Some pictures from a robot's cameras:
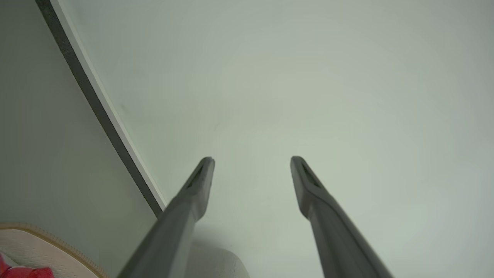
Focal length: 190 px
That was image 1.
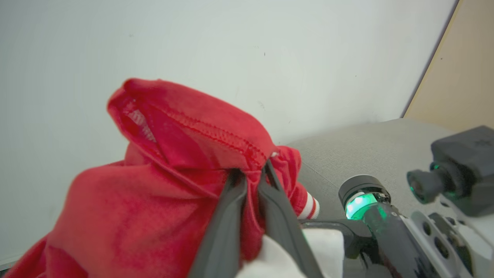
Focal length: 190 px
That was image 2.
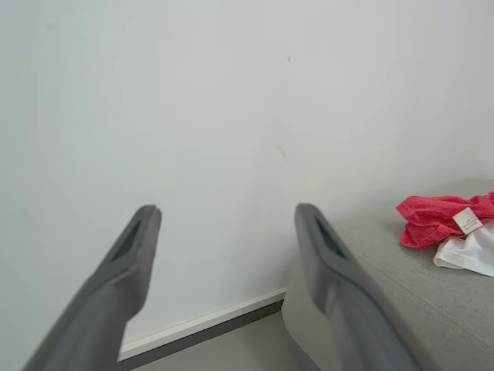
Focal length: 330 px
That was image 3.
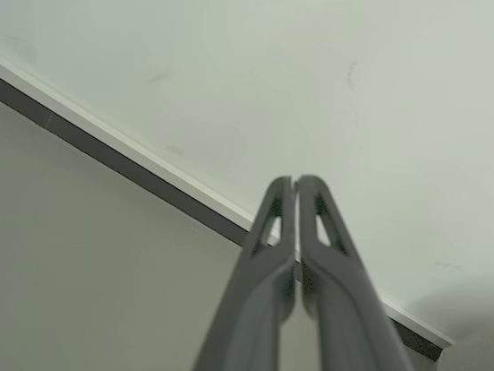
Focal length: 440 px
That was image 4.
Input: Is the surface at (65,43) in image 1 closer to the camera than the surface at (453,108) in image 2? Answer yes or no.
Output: yes
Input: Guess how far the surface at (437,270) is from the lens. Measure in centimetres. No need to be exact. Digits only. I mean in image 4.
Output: 75
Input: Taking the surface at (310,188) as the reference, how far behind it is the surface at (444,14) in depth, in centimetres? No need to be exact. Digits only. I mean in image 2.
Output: 59
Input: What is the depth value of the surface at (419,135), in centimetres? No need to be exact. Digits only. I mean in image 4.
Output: 60
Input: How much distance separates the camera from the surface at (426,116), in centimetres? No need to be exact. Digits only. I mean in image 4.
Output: 58
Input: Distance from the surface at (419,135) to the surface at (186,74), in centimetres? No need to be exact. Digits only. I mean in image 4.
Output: 34
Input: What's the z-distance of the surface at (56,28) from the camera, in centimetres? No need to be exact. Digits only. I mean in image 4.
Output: 61
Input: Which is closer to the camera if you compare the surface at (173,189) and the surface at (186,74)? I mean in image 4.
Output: surface at (186,74)
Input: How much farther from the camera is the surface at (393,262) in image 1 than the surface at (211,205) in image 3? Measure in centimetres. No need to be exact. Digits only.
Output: 25
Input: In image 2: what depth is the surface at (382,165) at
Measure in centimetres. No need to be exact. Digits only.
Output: 54
